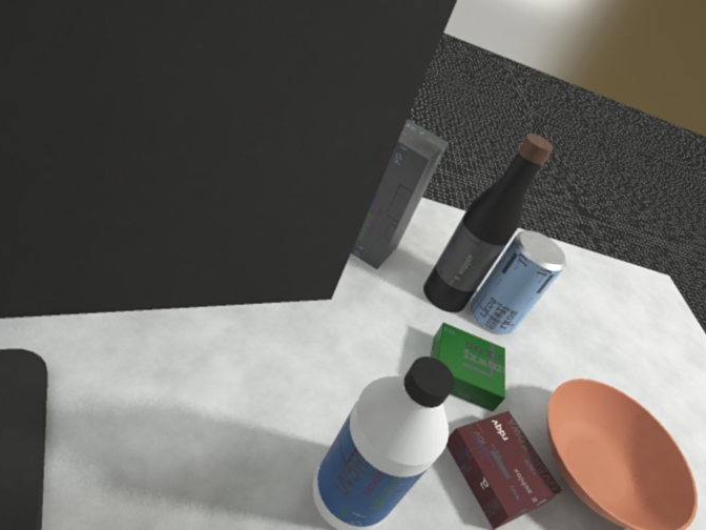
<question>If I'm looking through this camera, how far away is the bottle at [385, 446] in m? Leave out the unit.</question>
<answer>0.327</answer>
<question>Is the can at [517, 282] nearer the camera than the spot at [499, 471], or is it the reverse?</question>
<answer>spot at [499, 471]</answer>
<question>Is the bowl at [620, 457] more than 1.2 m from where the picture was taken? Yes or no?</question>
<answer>No</answer>
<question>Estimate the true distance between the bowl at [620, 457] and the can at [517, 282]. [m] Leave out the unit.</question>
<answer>0.218</answer>
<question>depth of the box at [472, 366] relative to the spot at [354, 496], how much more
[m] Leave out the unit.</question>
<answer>0.168</answer>
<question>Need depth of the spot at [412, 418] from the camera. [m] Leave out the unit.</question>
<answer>0.322</answer>
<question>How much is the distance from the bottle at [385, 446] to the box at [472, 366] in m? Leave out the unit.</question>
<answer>0.233</answer>
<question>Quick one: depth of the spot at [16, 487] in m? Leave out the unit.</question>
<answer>0.350</answer>
